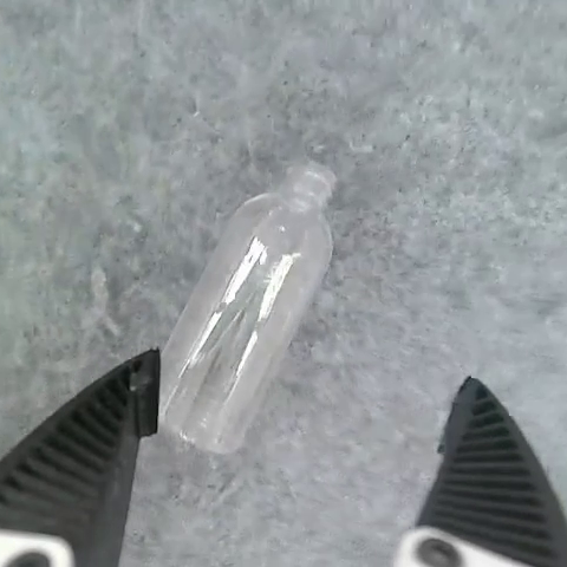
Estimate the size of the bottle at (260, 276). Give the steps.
Physical size ≈ 13.2 cm
Edges: (182, 437), (315, 164)
Apparent size = √((315 − 182)² + (437 − 164)²) = 304 px
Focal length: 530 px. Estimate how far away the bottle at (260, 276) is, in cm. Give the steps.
Distance from the camera = focal length × physical size ÷ apparent size = 530 × 13.2 ÷ 304 = 23.0 cm
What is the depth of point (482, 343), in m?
0.272
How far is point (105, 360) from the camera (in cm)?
21.5
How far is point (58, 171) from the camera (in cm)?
20.2
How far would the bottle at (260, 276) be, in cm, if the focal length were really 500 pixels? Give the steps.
Distance from the camera = focal length × physical size ÷ apparent size = 500 × 13.2 ÷ 304 = 21.7 cm
